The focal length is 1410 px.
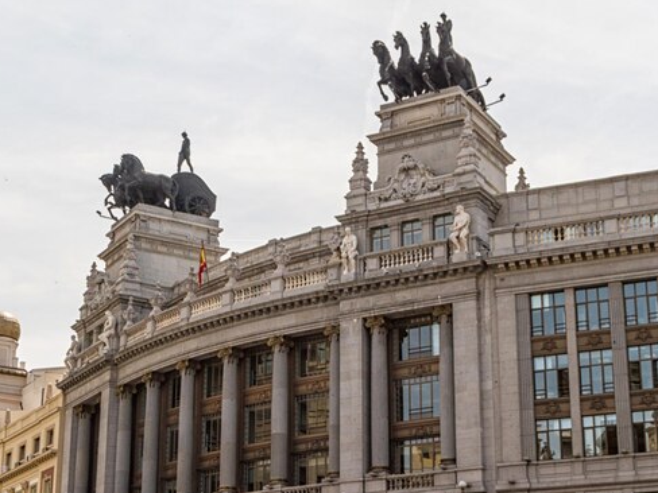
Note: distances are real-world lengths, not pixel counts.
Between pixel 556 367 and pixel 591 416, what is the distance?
328 cm

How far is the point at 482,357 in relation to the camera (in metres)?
75.2

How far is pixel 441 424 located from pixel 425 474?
2.80m

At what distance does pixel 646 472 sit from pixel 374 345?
1717 centimetres

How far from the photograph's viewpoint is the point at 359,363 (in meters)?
78.9

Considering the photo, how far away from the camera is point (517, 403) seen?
2899 inches

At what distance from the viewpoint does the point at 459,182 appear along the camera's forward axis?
7912cm

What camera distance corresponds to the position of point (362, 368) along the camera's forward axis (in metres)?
78.8

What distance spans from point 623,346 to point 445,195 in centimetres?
1360

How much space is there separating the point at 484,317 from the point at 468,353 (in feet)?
7.28

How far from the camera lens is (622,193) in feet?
254

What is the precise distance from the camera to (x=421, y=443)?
252 ft

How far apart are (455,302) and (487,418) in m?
6.75

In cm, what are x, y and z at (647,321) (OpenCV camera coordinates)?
(1631, 383, 7214)

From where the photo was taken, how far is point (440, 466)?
75106mm

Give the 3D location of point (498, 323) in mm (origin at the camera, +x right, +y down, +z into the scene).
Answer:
(9061, 4151, 75611)

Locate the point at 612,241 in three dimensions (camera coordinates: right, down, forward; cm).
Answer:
(1467, -24, 7294)

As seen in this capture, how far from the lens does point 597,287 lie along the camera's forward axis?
74.0 m
